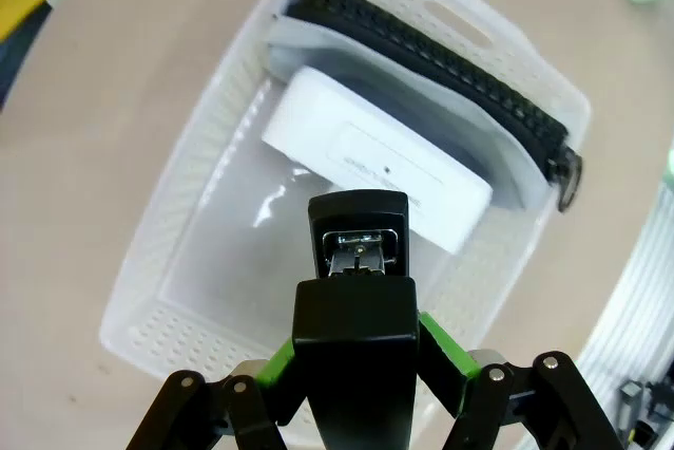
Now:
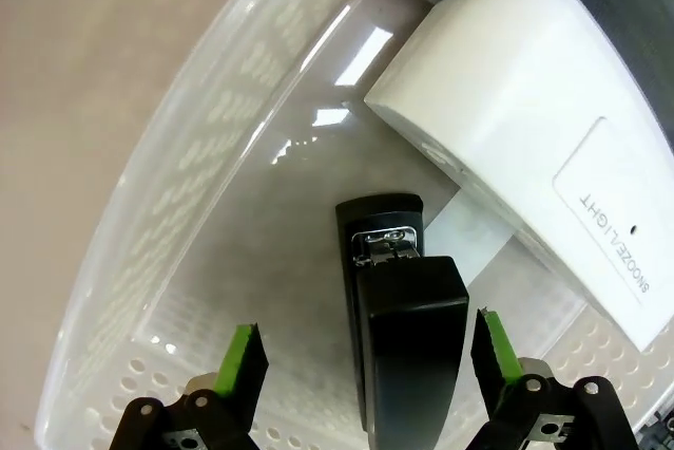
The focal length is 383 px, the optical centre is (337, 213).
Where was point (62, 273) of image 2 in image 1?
[110, 266]
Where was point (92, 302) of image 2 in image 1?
[143, 237]
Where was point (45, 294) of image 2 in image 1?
[98, 283]
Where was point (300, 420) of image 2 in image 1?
[266, 351]
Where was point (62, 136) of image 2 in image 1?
[110, 183]
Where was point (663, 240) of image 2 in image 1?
[422, 174]
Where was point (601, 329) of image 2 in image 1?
[464, 262]
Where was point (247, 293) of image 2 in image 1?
[222, 261]
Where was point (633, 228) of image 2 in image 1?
[387, 169]
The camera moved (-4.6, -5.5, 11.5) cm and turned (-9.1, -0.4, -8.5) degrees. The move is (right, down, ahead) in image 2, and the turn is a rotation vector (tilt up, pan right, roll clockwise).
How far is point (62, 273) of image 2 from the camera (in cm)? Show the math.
Same point in image 1: (110, 266)
Lens distortion: too large to triangulate
Depth by eye ≈ 14.7 cm
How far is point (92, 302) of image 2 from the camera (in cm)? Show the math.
Same point in image 1: (143, 237)
Lens distortion: too large to triangulate
Depth by eye ≈ 7.7 cm
